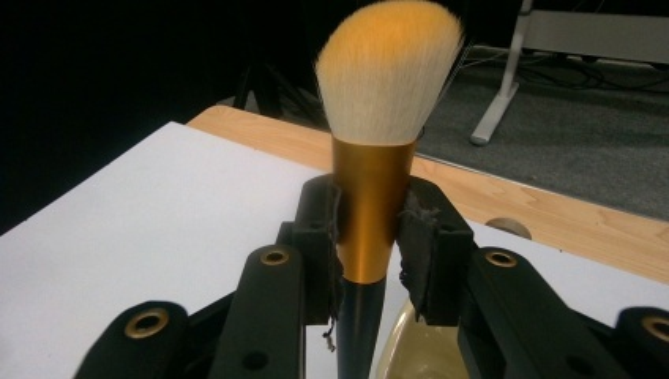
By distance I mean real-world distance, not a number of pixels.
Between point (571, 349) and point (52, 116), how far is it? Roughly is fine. approx. 112 cm
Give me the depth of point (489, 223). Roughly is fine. approx. 38 cm
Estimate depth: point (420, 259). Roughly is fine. approx. 8 cm
